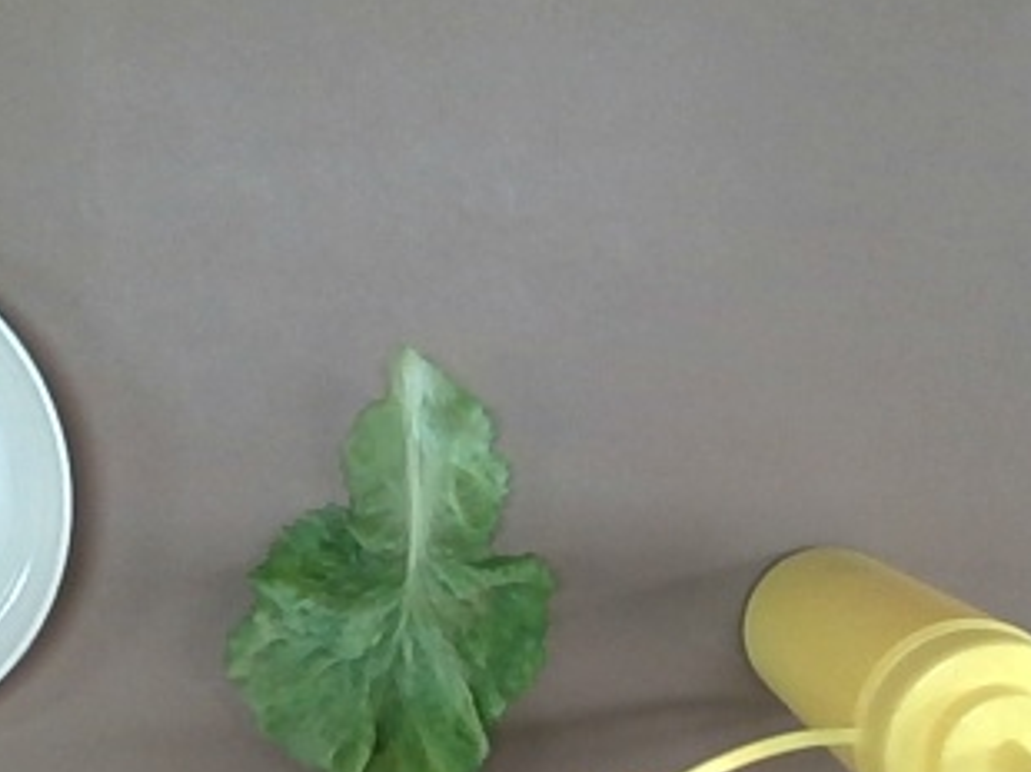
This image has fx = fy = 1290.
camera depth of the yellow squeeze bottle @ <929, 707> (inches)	14
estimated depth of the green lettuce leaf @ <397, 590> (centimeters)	49
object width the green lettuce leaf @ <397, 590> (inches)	4
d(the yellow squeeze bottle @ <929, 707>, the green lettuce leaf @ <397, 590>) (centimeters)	21
